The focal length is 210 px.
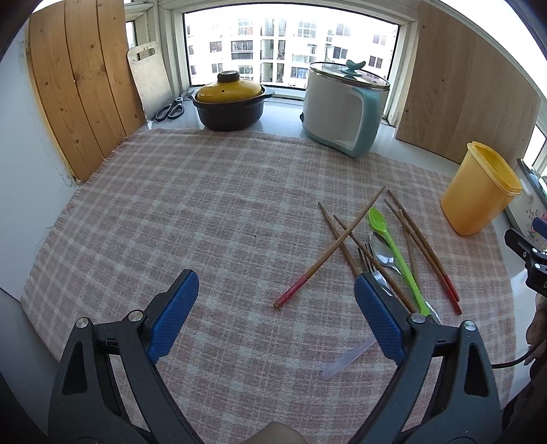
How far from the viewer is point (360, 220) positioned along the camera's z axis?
286 mm

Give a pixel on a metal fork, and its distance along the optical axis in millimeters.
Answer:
[371,266], 240 millimeters

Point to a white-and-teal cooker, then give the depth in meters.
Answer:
[345, 106], 0.312 meters

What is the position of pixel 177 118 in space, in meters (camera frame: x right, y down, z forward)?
(-0.263, -0.267, 0.490)

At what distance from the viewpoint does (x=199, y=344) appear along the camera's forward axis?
0.591ft

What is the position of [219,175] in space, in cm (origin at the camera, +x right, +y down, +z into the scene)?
(-9.0, -6.7, 33.5)

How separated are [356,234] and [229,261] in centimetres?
17.0

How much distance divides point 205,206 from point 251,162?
4.72 inches

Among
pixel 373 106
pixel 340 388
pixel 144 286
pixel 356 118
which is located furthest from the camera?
pixel 356 118

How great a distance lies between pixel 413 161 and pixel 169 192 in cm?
51.2

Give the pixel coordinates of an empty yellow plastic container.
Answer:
(479, 191)

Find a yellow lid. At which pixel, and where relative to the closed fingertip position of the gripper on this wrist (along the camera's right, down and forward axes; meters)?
(232,90), offset (-0.084, -0.289, 0.237)

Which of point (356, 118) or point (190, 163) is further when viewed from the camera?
point (190, 163)

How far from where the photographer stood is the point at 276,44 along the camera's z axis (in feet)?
1.51

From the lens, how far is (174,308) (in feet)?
0.26

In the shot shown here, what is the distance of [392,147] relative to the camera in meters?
0.43

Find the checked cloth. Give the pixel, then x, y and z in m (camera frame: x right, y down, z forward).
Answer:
(205, 212), at (-0.097, -0.005, 0.287)

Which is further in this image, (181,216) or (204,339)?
(181,216)

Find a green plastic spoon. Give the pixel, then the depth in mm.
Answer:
[393, 249], 246 mm

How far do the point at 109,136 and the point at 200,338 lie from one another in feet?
1.62

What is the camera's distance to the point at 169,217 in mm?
279

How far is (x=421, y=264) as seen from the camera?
0.24 meters

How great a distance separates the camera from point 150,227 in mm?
266
